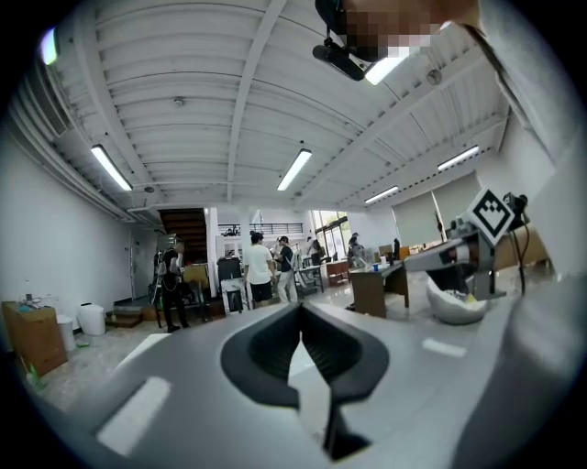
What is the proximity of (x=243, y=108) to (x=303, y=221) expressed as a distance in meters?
4.264

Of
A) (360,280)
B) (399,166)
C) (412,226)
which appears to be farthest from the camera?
(412,226)

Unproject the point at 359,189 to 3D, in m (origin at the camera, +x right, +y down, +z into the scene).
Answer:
(1.878, -1.360, 3.948)

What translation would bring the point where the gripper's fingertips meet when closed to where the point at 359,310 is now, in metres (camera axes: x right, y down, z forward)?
(0.805, 0.967, 1.509)

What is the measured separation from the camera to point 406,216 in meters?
4.061

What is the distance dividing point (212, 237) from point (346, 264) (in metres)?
3.932

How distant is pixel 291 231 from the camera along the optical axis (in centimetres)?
498.0

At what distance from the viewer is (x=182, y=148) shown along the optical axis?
1.534m

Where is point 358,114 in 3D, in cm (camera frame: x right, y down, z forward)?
(84.9, -167.0, 150.6)

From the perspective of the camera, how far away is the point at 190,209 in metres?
3.124

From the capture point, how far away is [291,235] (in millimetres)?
4883

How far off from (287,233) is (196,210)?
116.01 inches

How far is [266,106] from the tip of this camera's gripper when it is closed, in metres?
2.004

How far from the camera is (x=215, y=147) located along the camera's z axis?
1718 mm

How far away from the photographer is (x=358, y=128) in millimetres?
1759

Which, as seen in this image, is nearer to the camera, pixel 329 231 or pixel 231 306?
pixel 231 306

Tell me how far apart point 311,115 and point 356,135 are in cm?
86.2

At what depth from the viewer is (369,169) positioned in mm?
2924

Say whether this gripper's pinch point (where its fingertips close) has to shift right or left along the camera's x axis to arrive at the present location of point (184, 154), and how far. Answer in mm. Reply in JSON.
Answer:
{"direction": "left", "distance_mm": 1773}

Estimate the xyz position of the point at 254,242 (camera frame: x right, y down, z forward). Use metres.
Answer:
(-0.772, 0.160, 2.423)

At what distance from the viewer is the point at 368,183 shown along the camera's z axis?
359.7 cm

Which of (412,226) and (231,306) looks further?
(412,226)

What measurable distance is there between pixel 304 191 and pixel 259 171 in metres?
1.301

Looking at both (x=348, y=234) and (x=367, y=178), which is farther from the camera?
(x=348, y=234)

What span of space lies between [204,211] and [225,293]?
2281mm

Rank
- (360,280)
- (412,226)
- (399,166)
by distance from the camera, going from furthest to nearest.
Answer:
(412,226), (399,166), (360,280)

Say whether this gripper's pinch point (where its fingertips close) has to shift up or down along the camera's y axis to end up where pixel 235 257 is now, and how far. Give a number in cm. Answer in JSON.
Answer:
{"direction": "down", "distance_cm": 52.2}
